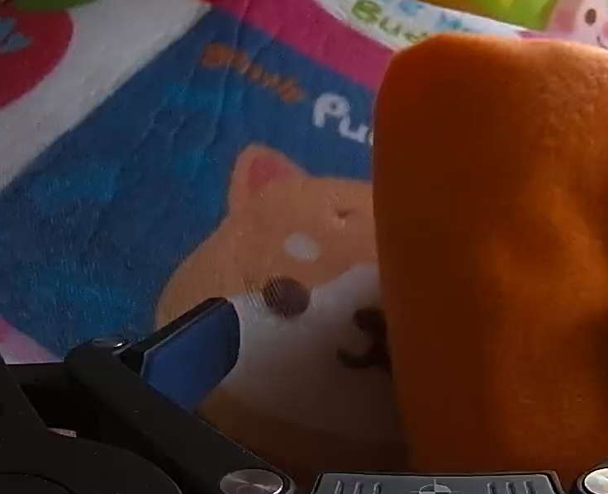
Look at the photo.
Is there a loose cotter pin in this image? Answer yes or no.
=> no
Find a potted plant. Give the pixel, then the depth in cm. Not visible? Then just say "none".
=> none
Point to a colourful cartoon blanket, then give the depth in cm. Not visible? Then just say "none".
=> (101, 106), 24.6 cm
